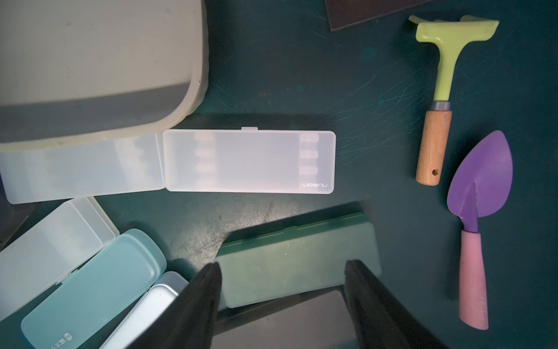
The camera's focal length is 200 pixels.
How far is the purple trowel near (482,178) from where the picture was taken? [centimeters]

23.8 cm

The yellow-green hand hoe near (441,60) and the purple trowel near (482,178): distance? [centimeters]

14.5 cm

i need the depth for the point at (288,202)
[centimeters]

25.5 cm

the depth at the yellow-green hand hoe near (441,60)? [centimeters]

20.7 cm

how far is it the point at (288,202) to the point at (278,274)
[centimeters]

8.3 cm

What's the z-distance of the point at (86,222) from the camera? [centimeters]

23.9 cm

